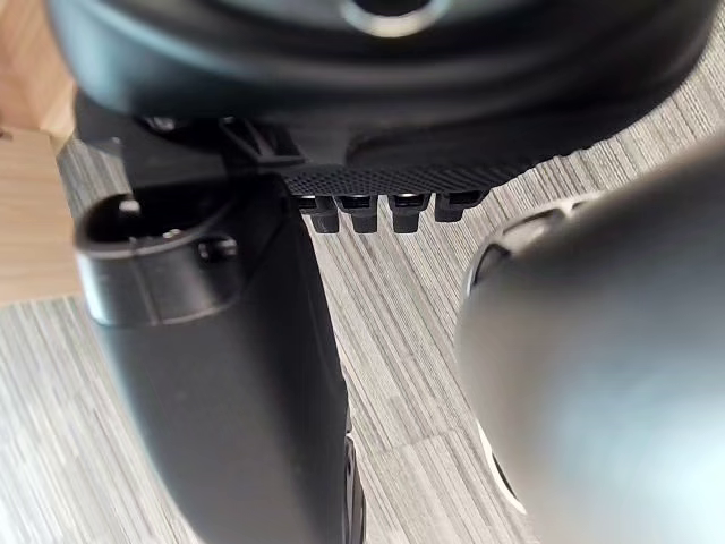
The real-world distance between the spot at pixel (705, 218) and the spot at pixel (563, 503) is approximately 7.6 cm.
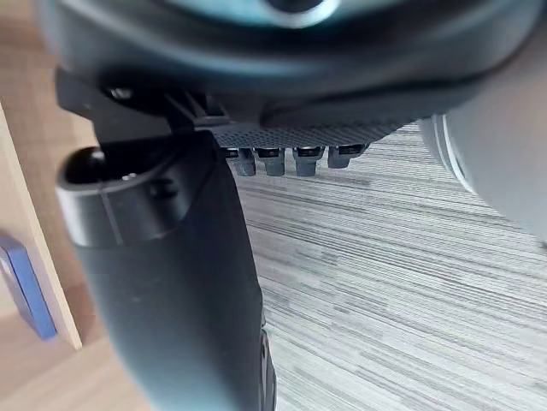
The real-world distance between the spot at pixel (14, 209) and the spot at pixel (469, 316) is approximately 109.9 cm.
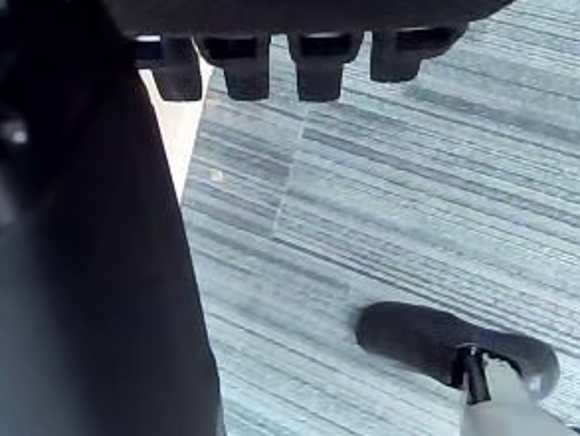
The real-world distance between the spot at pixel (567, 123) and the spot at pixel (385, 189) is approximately 17.3 cm.
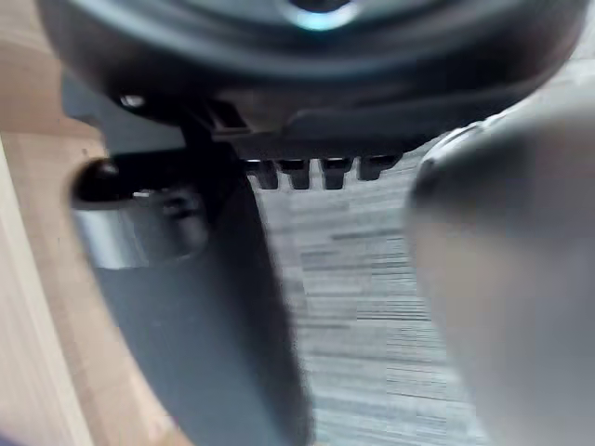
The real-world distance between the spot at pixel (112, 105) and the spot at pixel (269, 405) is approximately 7.2 cm.
